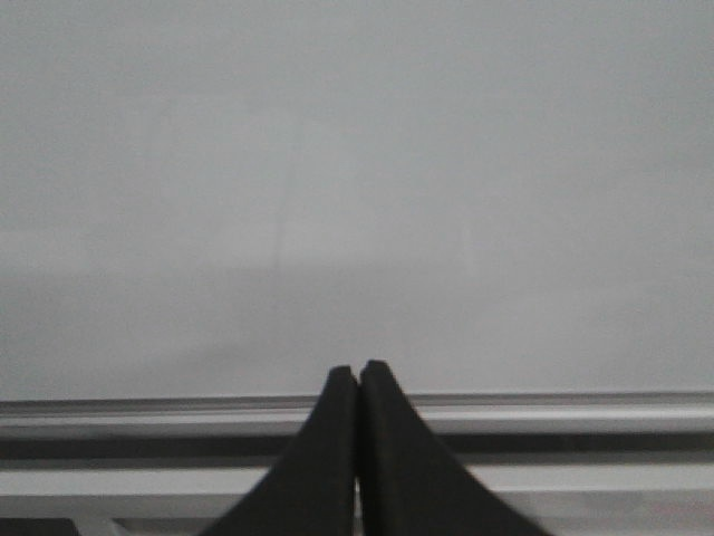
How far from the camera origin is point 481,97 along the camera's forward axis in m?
0.180

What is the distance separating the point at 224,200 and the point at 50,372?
106 millimetres

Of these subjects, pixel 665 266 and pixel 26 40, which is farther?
pixel 665 266

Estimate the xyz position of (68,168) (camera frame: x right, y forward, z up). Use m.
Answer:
(-0.098, 0.184, 0.029)

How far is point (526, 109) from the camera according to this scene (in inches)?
7.17

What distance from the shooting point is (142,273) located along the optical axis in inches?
7.96

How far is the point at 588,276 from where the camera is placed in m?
0.208

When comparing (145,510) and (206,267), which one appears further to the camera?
(145,510)

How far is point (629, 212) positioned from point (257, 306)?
0.464 feet

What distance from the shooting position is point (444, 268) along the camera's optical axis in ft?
0.674

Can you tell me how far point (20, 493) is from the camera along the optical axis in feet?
0.798

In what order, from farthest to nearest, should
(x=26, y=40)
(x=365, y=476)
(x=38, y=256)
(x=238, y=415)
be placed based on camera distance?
(x=238, y=415) → (x=38, y=256) → (x=26, y=40) → (x=365, y=476)

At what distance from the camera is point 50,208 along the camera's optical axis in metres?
0.188

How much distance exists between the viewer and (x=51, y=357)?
0.718 ft

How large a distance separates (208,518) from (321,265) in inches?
5.92

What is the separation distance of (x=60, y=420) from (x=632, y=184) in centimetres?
24.2

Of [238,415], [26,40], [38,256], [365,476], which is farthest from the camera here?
[238,415]

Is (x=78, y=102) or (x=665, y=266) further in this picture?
(x=665, y=266)

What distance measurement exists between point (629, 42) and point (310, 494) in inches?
6.64

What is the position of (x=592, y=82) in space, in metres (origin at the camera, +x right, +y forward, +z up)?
(0.075, 0.178, 0.056)

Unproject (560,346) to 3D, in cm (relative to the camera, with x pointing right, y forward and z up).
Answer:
(8.1, 22.2, -3.7)

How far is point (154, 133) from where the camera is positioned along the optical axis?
18.4 cm

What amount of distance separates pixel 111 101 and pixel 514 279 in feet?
0.508
